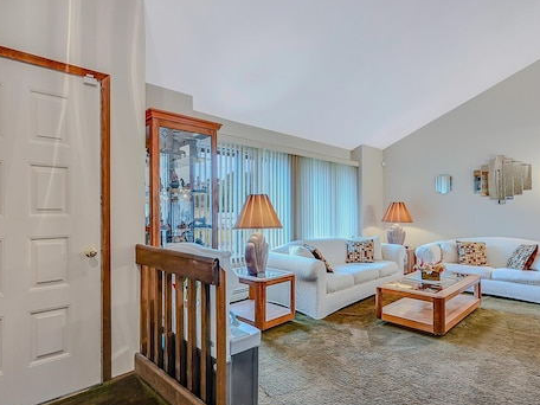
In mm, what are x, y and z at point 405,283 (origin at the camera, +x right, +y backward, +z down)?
(1411, -3596, 858)

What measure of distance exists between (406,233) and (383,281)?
2.00 metres

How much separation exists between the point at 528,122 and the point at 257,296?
4665 mm

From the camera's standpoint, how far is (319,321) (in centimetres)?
338

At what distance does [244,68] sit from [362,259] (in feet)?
9.57

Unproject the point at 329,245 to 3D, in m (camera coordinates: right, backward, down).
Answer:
(0.78, -4.51, 0.58)

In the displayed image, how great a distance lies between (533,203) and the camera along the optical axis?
16.3 feet

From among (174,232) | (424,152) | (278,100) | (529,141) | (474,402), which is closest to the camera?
(474,402)

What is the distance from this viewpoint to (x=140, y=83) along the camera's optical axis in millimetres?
2378

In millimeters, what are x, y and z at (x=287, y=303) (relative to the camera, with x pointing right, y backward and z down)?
(172, -3516, 1070)

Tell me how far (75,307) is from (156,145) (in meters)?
1.31

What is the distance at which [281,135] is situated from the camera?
4.73m

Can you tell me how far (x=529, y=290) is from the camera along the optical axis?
417cm

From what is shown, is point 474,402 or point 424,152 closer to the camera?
point 474,402

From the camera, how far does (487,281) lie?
14.7 feet

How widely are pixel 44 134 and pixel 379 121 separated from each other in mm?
4588

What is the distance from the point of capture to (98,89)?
85.1 inches

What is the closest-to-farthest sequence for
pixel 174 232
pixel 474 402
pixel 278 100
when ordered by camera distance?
pixel 474 402 → pixel 174 232 → pixel 278 100

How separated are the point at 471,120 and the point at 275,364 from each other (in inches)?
197

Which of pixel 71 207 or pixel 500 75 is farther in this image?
pixel 500 75

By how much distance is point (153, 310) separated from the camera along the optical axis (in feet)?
7.20

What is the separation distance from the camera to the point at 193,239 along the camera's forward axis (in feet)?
9.96

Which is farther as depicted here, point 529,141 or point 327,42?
point 529,141
